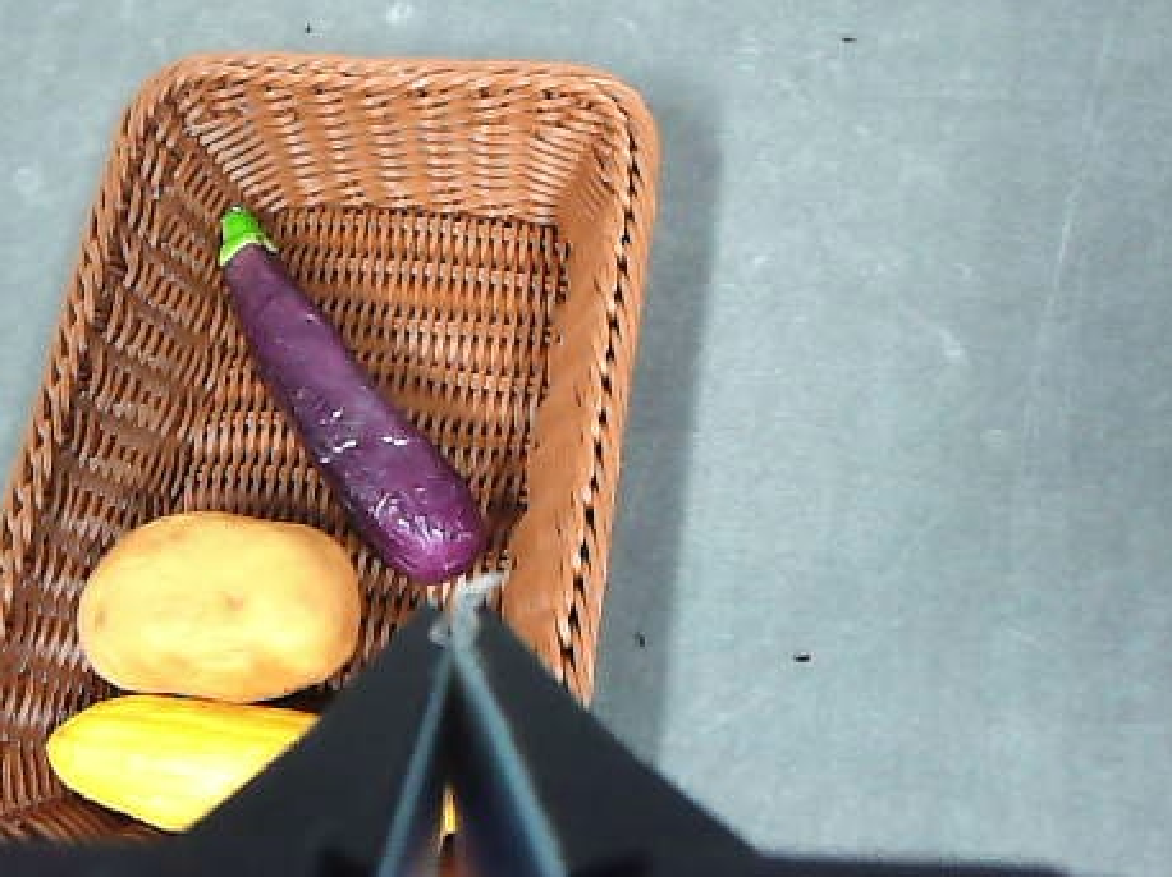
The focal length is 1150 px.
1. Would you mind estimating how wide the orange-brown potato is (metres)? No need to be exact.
Approx. 0.06 meters
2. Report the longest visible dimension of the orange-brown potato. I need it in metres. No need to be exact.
Approx. 0.09 meters
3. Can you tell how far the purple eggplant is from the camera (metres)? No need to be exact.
Approx. 0.38 meters
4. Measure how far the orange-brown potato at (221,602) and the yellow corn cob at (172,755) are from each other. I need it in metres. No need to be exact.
Approx. 0.05 meters
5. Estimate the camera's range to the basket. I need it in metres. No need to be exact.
Approx. 0.36 meters
